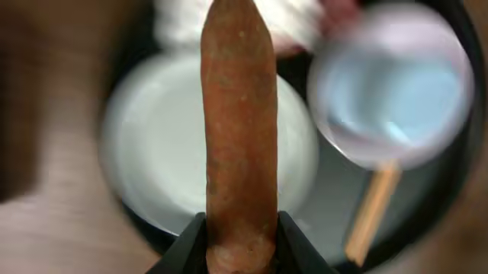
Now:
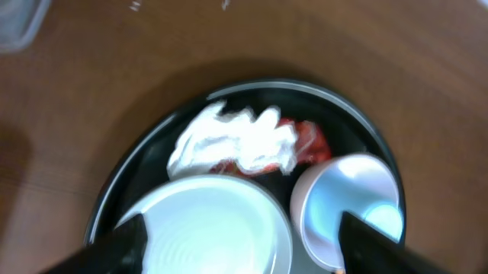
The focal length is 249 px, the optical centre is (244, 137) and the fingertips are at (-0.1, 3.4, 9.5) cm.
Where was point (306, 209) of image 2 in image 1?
[327, 100]
